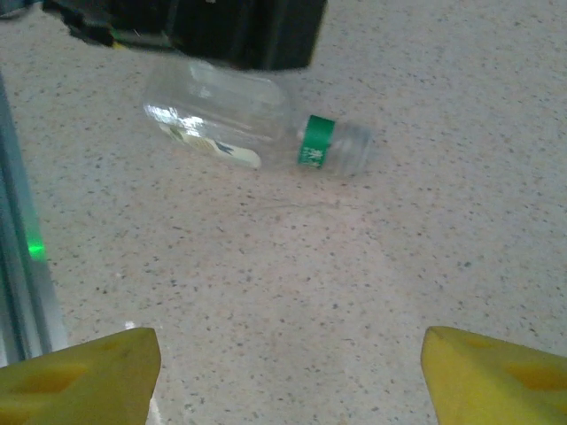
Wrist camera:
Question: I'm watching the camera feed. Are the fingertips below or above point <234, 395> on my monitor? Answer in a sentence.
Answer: The fingertips appear above point <234, 395> in the photo.

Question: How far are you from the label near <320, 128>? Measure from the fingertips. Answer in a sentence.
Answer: The label near <320, 128> sits 18.1 centimetres from the gripper's fingertips.

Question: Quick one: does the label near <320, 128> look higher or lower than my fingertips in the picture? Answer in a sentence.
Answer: The label near <320, 128> is higher in the picture.

